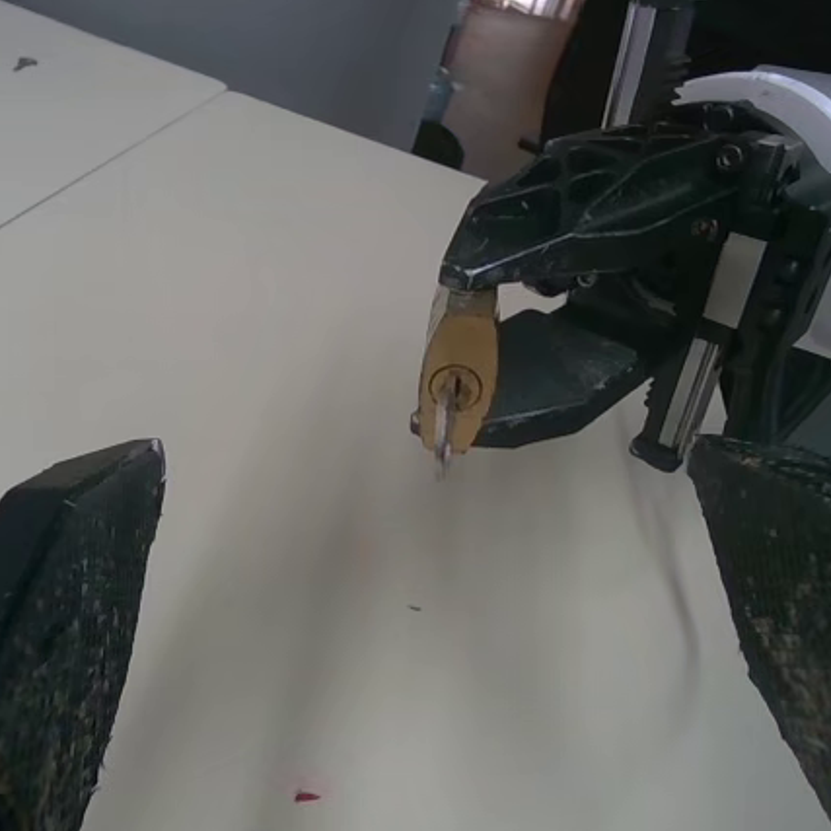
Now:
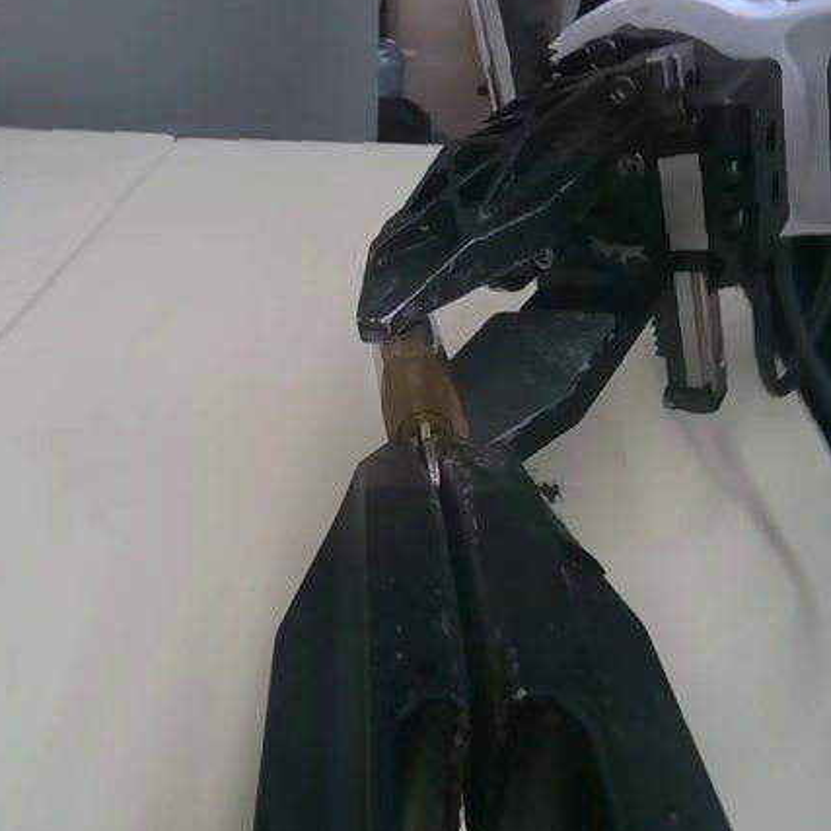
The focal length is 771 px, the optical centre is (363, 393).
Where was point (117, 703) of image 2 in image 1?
hidden
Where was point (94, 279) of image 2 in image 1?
[112, 188]
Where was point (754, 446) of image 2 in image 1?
[686, 521]
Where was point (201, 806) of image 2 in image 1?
hidden
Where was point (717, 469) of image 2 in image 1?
[647, 532]
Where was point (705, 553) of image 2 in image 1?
[617, 601]
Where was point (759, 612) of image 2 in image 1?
[653, 665]
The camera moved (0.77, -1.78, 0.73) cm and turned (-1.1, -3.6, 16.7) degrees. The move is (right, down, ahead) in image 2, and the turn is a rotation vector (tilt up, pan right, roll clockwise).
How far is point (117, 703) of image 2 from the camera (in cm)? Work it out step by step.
Same point in image 1: hidden, so can't triangulate
Estimated depth ≈ 22.8 cm
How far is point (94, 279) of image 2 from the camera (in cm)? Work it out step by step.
Same point in image 1: (112, 188)
Lens distortion: small
With the camera's turn undone = (112, 188) rotated by (1.1, 3.6, -16.7) degrees = (114, 249)
Disparity in y = 249 - 279 = -30 px
Pixels from centre = 249 - 393 = -144 px
Depth = (focal length × move down - pixels from centre × move ahead) / disparity = (771 × (-1.78) - (-144) × 0.73) / (-30) = (-1372.38 - (-105.12)) / (-30) = -1267.26 / (-30) = 42.2 cm
